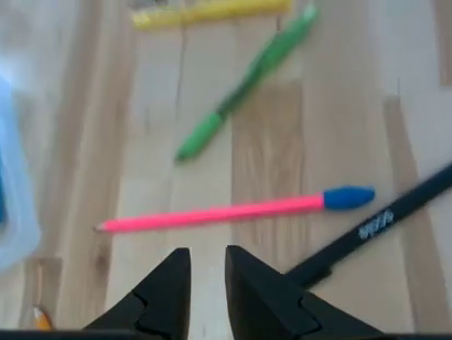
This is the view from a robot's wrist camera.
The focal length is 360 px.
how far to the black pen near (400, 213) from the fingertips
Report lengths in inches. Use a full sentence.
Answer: The gap between the jaw tips and the black pen near (400, 213) is about 4.8 in.
